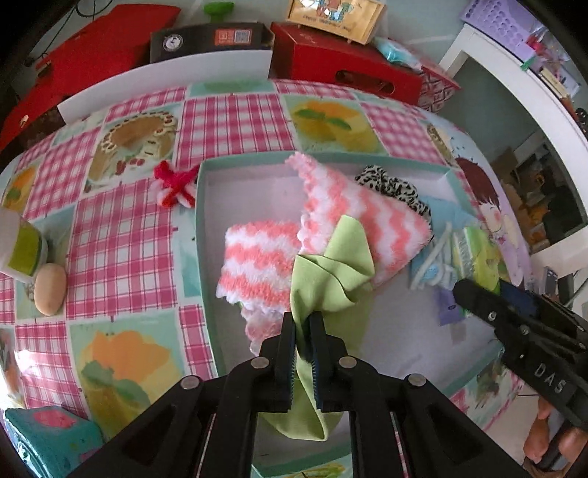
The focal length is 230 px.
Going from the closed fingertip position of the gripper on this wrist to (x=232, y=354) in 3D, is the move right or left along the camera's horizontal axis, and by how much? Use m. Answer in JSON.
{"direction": "left", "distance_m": 0.044}

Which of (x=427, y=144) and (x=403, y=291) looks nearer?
(x=403, y=291)

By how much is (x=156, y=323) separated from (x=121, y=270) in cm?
5.5

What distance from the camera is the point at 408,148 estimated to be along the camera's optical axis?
26.2cm

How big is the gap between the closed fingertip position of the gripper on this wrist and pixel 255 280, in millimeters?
34

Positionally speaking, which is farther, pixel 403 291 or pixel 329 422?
pixel 403 291

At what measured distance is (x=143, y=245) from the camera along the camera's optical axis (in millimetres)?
151

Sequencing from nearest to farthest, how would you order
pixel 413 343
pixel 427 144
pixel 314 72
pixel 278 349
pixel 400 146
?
pixel 278 349 → pixel 413 343 → pixel 400 146 → pixel 427 144 → pixel 314 72

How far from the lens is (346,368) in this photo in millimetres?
72

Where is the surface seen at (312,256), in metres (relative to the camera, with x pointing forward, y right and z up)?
(0.108, 0.007, 0.001)

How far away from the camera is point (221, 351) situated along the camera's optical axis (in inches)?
4.97

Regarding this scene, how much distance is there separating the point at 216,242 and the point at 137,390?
133 mm

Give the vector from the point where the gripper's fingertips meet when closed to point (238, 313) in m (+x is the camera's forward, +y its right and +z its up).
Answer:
(0.019, -0.040, -0.003)

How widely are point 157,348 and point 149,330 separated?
0.014 metres

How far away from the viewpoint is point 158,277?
0.147 metres

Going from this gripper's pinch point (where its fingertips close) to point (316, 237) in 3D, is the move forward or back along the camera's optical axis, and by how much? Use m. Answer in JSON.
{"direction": "back", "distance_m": 0.019}

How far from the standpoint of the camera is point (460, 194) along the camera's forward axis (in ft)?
0.734

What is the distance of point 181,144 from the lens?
18.8cm

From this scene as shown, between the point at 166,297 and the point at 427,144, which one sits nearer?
the point at 166,297

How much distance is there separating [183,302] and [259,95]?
0.841 feet

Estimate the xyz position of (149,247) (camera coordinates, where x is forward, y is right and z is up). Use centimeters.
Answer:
(15.2, -11.9, 0.9)

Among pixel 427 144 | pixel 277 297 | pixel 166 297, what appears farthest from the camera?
pixel 427 144

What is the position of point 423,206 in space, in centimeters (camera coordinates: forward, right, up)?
(17.4, 11.2, 4.7)

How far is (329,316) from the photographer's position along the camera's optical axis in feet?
0.380

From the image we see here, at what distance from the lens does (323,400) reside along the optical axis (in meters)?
0.062

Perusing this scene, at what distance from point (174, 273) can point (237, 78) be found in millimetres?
325

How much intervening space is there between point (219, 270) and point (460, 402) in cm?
27.6
